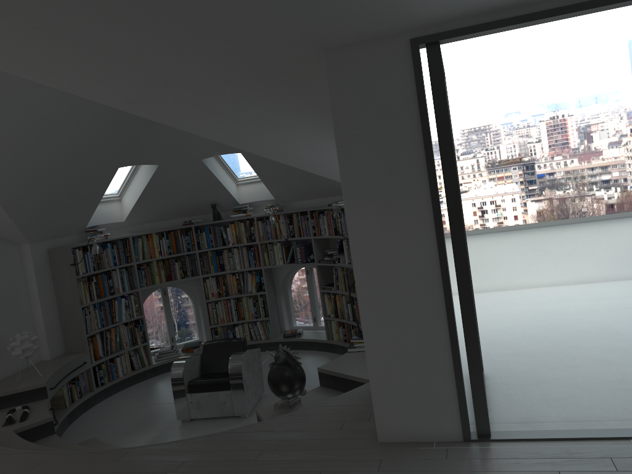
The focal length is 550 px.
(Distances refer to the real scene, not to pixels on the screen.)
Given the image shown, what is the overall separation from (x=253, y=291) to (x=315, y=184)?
1.96 m

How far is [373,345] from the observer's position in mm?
3386

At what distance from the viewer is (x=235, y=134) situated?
167 inches

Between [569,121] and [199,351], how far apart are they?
14704mm

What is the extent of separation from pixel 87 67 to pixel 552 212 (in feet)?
58.0

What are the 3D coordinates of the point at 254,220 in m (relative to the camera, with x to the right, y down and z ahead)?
(-0.91, -0.01, 8.09)

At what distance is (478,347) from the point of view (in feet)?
10.7

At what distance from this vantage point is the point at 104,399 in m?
7.13

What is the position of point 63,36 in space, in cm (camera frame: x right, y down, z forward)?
(-144, -104, 311)

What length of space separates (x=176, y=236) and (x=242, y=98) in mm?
4682

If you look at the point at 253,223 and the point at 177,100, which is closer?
the point at 177,100

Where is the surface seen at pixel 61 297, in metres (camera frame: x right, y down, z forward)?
(-3.25, 0.99, 6.99)

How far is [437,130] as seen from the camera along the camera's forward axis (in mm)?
3191

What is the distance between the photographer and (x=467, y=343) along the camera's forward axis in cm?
326

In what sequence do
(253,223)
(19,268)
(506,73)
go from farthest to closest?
(506,73) → (253,223) → (19,268)

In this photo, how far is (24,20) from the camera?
2.97m

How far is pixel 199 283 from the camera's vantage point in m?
8.47

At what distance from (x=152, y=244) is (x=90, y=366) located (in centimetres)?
186

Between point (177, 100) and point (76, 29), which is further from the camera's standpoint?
point (177, 100)

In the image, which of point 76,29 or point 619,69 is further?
point 619,69

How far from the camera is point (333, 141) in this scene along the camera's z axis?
4.42 meters

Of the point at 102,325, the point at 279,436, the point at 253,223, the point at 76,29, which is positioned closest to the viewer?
the point at 76,29

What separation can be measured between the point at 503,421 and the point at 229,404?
3.28m
